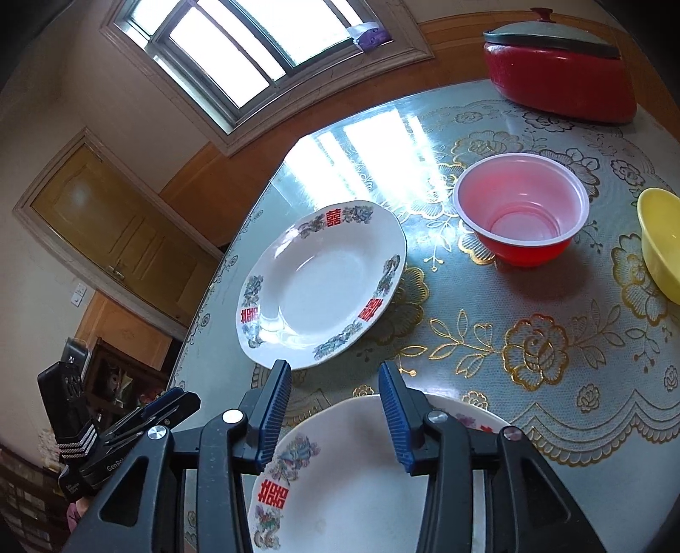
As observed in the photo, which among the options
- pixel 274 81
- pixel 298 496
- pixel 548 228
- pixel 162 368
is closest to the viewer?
pixel 298 496

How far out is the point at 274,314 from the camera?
0.286 meters

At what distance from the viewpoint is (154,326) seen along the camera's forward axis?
1.987 m

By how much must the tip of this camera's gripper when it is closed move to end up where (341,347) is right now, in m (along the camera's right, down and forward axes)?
(0.004, 0.001, 0.061)

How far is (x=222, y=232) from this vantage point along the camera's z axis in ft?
7.599

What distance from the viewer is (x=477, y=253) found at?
0.211 metres

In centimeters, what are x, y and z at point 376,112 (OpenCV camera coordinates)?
(10.7, -47.5, 54.4)

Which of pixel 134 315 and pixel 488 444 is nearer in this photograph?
pixel 488 444

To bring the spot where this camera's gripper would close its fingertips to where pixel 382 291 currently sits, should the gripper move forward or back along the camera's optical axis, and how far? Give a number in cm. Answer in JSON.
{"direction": "forward", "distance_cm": 7.3}

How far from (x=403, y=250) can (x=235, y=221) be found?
2237 millimetres

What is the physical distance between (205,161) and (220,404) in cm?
191.0

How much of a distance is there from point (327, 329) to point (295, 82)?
146.3cm

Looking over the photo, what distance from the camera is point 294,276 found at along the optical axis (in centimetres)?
31.3

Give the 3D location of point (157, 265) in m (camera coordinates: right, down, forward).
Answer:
(-1.692, -0.303, 2.057)

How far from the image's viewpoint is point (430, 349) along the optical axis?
19.3cm

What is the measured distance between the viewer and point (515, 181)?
181 mm

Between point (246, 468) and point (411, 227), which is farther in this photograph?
point (411, 227)

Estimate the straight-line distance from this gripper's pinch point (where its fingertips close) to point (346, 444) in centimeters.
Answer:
6.5

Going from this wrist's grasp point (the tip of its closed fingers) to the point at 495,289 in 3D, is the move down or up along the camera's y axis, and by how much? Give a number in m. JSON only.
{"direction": "up", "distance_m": 0.042}

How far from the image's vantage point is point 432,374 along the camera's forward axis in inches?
7.12

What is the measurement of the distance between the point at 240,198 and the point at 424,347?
2.028 metres

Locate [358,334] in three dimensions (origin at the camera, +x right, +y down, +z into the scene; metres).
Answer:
(0.018, 0.027, 0.187)

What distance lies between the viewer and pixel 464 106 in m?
0.362

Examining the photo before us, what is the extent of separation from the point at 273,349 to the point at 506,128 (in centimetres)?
44.7

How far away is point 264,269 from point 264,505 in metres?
0.260

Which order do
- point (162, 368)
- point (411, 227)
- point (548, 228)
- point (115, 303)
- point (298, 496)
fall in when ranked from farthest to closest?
1. point (162, 368)
2. point (115, 303)
3. point (411, 227)
4. point (548, 228)
5. point (298, 496)

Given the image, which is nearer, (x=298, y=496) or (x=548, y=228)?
(x=298, y=496)
